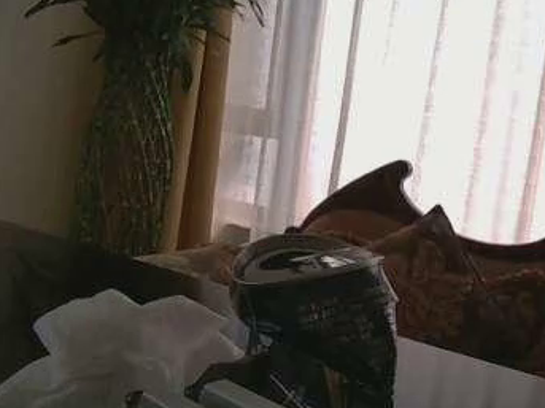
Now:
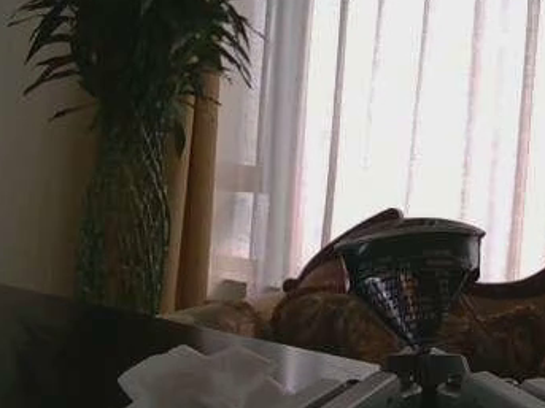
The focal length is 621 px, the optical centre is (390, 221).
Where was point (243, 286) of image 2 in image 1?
[247, 232]
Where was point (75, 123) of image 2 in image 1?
[78, 51]
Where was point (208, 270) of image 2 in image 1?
[212, 213]
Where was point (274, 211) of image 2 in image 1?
[282, 158]
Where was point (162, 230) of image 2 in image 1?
[164, 169]
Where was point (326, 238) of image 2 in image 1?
[332, 189]
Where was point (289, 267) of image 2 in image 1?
[294, 215]
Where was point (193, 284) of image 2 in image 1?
[196, 226]
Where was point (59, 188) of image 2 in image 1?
[63, 120]
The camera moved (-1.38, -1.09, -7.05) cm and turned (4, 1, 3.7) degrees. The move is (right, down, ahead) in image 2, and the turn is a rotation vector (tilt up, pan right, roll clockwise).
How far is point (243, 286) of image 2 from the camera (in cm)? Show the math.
Same point in image 1: (247, 232)
Lens distortion: small
Corrected for the turn = (247, 232) rotated by (-4, -1, -3.7) degrees = (237, 285)
Shift in x = 237 − 243 = -6 px, too small to triangulate
Depth by eye ≈ 275.9 cm
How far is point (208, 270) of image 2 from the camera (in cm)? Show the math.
Same point in image 1: (212, 213)
Lens distortion: small
Corrected for the turn = (212, 213) rotated by (-4, -1, -3.7) degrees = (201, 268)
Shift in x = 201 − 208 = -7 px, too small to triangulate
Depth by eye ≈ 274.5 cm
